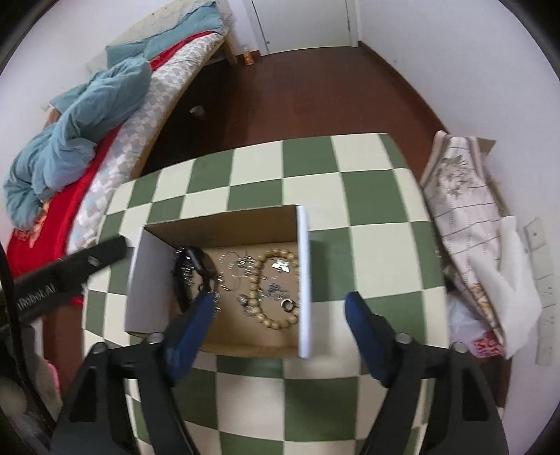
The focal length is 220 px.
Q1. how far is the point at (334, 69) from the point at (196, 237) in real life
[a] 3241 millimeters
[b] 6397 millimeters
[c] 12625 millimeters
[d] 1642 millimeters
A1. d

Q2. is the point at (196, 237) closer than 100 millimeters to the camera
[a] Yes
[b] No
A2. b

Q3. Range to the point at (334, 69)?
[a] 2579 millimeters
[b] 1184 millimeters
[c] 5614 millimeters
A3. b

